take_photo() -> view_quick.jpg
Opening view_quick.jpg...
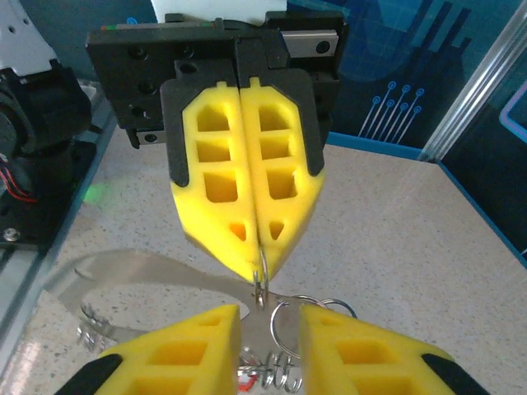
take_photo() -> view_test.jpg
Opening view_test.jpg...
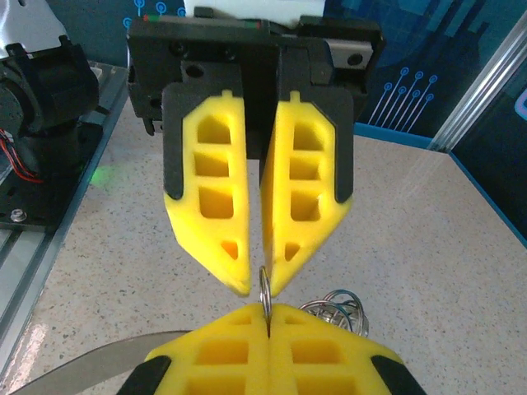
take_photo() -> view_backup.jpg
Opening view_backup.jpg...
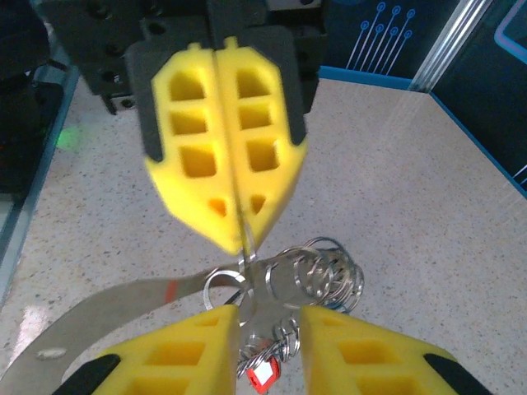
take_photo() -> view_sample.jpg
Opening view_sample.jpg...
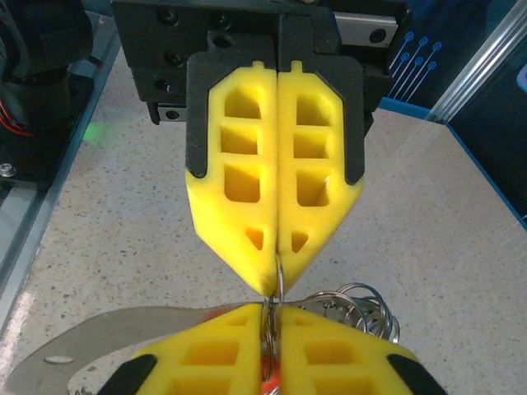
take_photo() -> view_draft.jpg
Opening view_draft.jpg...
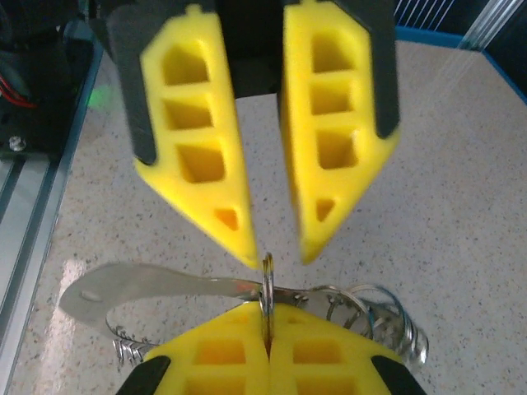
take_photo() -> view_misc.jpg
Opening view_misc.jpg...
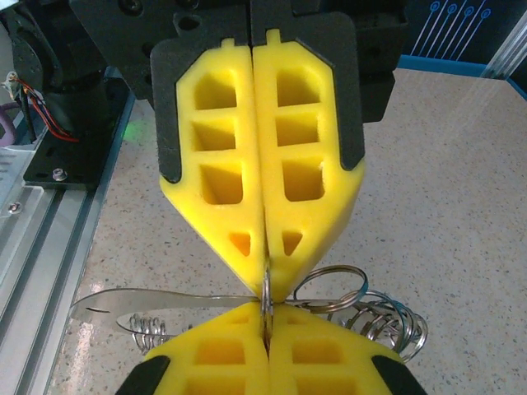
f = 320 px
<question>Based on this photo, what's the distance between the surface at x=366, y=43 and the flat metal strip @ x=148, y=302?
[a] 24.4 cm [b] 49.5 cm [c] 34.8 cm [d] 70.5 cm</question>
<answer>[a]</answer>
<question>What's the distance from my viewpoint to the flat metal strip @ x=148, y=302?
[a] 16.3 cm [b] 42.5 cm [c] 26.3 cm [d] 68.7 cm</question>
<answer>[c]</answer>
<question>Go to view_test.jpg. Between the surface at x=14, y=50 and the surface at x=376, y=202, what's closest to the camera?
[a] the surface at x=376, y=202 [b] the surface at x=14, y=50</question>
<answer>[b]</answer>
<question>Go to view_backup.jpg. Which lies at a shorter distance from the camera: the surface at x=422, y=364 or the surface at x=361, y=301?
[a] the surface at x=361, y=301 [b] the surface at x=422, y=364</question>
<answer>[b]</answer>
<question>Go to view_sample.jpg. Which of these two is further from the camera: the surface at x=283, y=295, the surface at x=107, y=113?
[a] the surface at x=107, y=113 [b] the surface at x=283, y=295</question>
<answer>[a]</answer>
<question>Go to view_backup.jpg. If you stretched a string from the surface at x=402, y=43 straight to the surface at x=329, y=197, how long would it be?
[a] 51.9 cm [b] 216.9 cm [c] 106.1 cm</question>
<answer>[a]</answer>
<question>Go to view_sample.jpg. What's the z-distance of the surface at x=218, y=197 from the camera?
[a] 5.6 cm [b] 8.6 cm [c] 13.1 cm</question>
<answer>[b]</answer>
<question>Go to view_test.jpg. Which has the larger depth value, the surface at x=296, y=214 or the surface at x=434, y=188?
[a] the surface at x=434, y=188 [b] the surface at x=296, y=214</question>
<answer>[a]</answer>
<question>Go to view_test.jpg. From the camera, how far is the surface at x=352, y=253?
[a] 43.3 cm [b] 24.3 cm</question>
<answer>[a]</answer>
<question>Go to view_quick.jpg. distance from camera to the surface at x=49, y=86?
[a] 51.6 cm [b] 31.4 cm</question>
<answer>[b]</answer>
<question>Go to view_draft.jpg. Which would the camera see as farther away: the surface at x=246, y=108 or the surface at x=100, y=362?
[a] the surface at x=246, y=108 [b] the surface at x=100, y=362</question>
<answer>[a]</answer>
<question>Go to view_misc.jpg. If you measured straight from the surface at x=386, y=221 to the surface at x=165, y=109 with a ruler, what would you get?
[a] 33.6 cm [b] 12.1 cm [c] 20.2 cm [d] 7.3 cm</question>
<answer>[a]</answer>
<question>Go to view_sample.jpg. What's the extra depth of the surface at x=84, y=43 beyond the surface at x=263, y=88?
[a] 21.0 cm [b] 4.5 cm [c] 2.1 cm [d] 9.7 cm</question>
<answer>[a]</answer>
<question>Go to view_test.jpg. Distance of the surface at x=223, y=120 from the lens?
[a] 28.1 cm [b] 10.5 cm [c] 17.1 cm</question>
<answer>[b]</answer>
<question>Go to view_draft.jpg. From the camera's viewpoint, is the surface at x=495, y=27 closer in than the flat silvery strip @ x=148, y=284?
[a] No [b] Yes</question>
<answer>[a]</answer>
